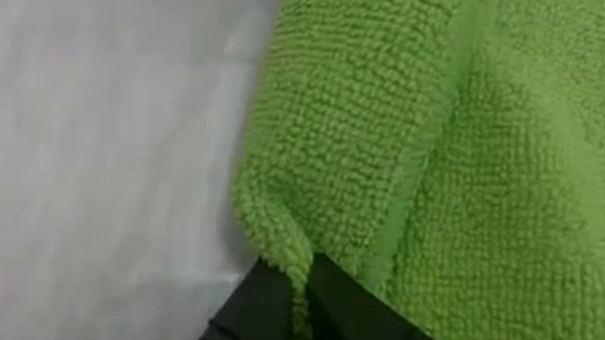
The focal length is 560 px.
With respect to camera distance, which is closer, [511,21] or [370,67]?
[370,67]

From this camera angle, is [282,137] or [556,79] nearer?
[282,137]

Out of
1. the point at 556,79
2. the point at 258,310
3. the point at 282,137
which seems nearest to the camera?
the point at 258,310

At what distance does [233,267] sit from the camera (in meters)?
0.101

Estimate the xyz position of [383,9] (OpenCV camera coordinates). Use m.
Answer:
(0.015, -0.029, 0.104)

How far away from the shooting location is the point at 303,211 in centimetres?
9.7

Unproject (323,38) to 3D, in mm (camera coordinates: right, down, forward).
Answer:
(4, -24, 103)

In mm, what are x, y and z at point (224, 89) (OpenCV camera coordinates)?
(-16, -16, 111)

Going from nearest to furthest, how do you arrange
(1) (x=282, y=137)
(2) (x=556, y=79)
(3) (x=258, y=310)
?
(3) (x=258, y=310) → (1) (x=282, y=137) → (2) (x=556, y=79)

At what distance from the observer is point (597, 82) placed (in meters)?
0.132

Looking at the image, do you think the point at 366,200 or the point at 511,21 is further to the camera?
the point at 511,21

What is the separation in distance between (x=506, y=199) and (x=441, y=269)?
1.9cm

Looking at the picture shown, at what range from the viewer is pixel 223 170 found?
106 mm

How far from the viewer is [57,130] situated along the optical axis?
0.101 meters

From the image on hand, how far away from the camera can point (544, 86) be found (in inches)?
4.91

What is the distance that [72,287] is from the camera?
0.094m

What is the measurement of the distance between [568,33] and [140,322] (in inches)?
4.43

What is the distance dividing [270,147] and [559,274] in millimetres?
59

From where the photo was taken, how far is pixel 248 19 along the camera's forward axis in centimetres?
11.6

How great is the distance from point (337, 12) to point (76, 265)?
67mm

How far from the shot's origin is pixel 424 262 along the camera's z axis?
10.9cm

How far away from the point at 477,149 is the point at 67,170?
0.265 ft

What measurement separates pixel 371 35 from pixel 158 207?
0.051m
